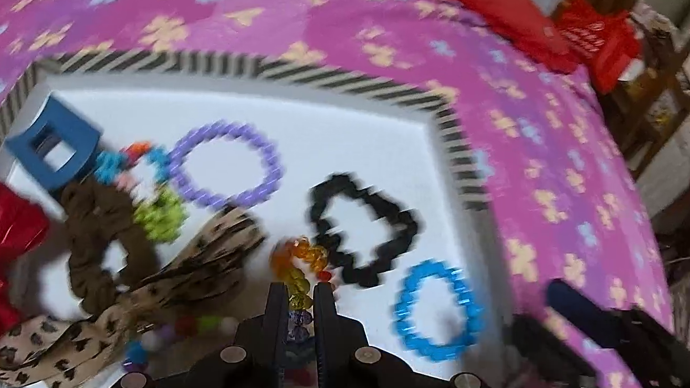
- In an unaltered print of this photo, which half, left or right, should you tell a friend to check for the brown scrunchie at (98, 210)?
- left
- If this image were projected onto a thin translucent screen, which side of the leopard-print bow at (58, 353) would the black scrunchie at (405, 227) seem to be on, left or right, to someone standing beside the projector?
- right
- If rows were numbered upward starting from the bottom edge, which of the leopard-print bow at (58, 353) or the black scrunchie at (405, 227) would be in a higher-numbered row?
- the black scrunchie
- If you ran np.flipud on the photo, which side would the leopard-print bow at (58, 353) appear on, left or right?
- left
